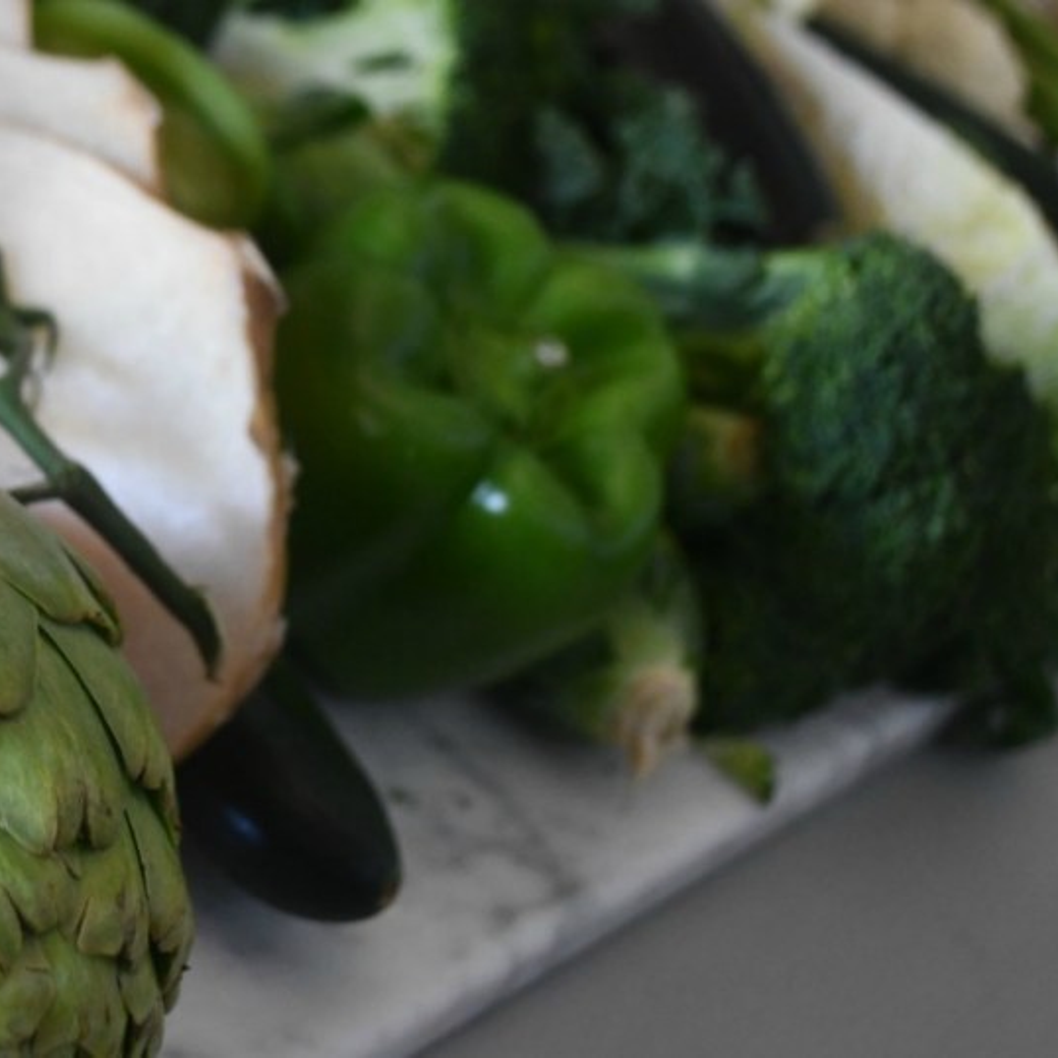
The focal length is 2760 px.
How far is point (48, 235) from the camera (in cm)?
47.4
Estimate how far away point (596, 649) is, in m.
0.540
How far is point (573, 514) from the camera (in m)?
0.513
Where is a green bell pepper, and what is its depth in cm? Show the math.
Location: (463, 441)
Edges: (439, 687), (482, 191)
Span in the image = sqrt((482 - 439)^2 + (687 - 191)^2) = 498 px
True span ≈ 9.4 cm
Depth = focal length * true span / span in the image = 2760 * 9.4 / 498 = 52.1 cm
